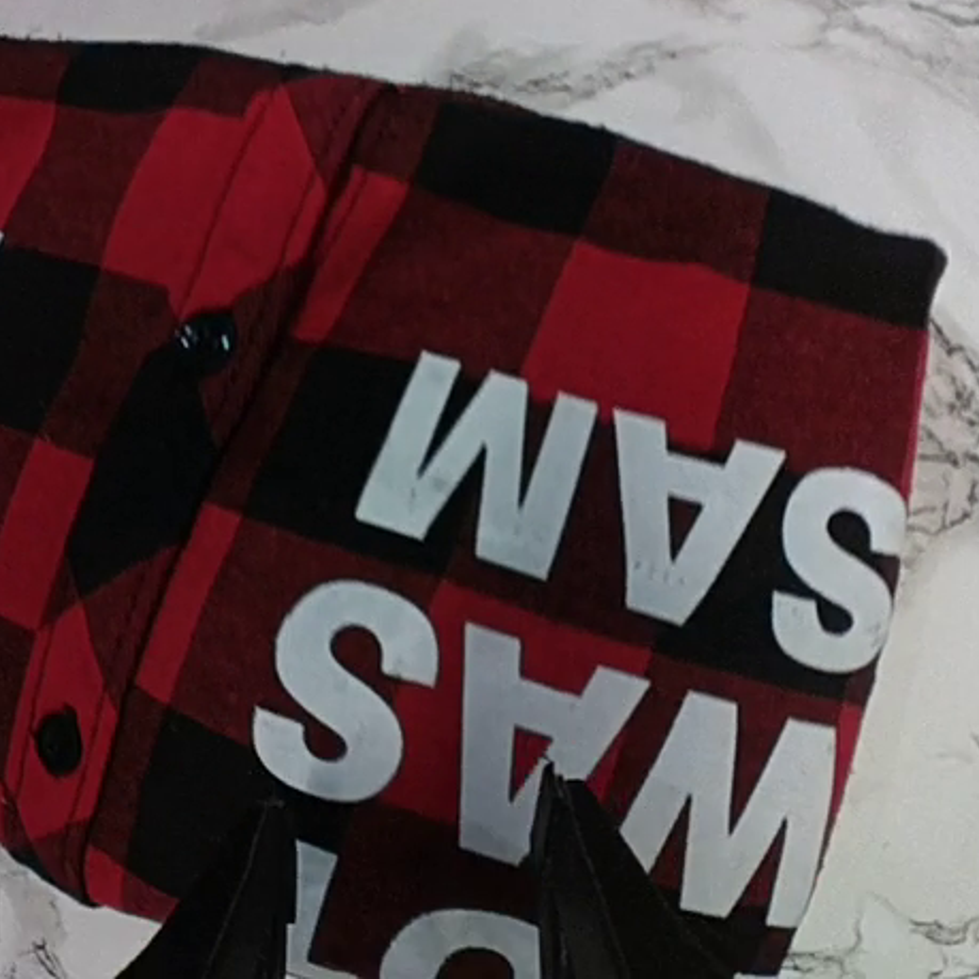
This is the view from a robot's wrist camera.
Question: Robot, how far forward along the gripper's pointing direction is the cloth @ (355, 446) from your fingertips?
(A) 4.7 inches
(B) 1.2 inches
(C) 0.6 inches
(D) 2.3 inches
Answer: (D) 2.3 inches

Question: Find the gripper displacement, left-right and up-down in the camera view, that aligns it with the cloth @ (355, 446).
(A) left: 0.3 inches; down: 1.2 inches
(B) left: 0.3 inches; up: 1.2 inches
Answer: (B) left: 0.3 inches; up: 1.2 inches

